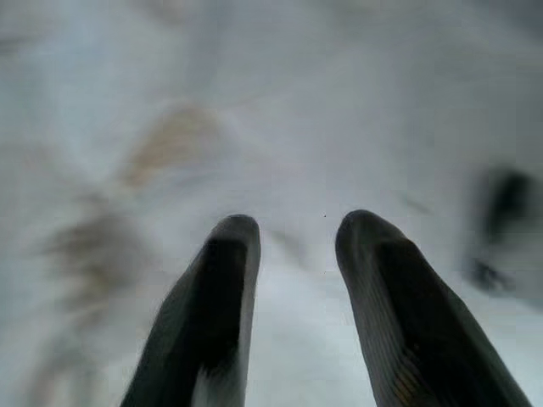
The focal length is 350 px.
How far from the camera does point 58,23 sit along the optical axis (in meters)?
0.93

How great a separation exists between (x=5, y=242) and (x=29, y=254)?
11.3cm

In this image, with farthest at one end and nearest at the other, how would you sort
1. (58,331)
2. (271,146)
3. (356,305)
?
1. (58,331)
2. (271,146)
3. (356,305)

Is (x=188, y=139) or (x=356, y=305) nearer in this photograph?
(x=356, y=305)

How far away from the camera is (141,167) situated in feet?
2.78

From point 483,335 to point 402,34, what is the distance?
0.94 meters

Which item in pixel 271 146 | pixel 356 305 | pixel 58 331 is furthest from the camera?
pixel 58 331

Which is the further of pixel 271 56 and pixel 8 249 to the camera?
pixel 8 249

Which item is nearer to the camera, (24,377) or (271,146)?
(271,146)

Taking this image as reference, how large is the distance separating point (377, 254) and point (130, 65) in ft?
3.10

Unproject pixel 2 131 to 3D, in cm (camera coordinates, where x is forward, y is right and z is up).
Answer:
(103.1, -81.5, 22.4)

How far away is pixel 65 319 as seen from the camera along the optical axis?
3.167ft

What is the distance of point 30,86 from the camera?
3.212 ft

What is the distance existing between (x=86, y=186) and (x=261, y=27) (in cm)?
60.4

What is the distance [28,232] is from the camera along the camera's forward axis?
1010 mm

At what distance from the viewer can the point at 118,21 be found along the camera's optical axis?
2.846ft

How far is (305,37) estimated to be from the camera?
2.695 feet

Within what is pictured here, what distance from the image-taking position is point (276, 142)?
801mm

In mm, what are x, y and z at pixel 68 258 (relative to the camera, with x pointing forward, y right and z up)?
(949, -569, -146)

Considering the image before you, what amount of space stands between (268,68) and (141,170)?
395 mm

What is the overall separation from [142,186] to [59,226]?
313mm

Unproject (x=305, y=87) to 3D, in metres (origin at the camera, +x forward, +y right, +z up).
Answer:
(0.815, 0.073, 0.278)

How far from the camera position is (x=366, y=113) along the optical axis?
2.701 ft
